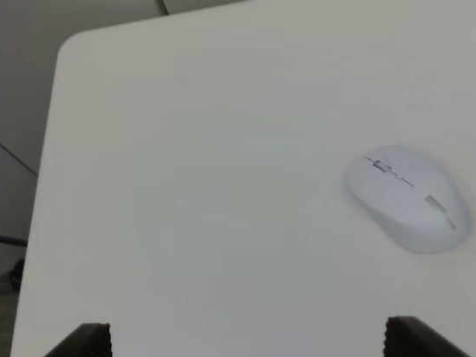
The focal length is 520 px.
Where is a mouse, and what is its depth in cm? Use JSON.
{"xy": [409, 198], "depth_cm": 39.6}
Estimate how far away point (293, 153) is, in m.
0.462
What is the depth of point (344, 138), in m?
0.459
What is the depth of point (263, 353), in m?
0.397
